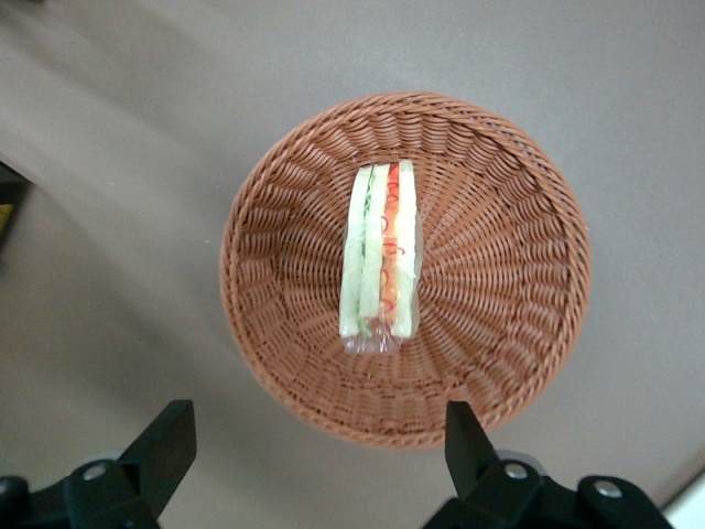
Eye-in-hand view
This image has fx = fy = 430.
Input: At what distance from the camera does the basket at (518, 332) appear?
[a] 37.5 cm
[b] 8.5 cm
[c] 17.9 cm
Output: [a]
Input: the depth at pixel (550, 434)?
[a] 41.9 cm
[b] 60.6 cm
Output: [a]
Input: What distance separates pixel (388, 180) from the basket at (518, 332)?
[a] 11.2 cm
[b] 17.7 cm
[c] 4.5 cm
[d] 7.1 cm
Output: [b]
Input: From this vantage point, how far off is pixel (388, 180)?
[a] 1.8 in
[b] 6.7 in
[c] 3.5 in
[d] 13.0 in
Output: [d]
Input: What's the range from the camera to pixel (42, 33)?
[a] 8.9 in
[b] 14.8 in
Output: [b]
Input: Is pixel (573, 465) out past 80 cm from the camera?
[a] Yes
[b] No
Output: [b]
